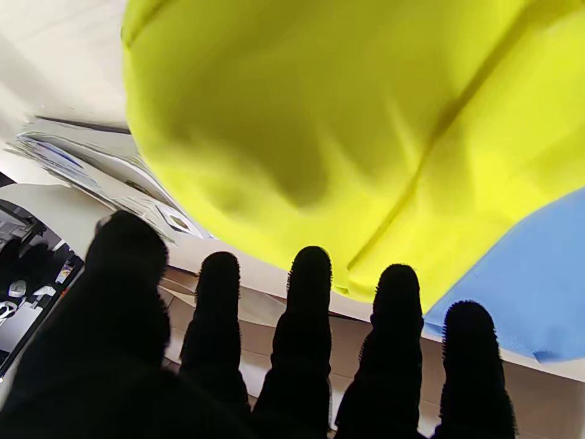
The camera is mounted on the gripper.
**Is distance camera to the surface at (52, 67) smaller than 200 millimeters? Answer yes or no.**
No

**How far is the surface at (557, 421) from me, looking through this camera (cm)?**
It's 42.0 centimeters away.

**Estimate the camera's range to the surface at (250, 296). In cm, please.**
That's 78.7 centimeters.

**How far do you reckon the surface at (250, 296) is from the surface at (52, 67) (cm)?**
Around 58.1 centimeters.

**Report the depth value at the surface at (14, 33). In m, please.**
0.304 meters, roughly.

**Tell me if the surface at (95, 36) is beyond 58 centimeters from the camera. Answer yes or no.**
No

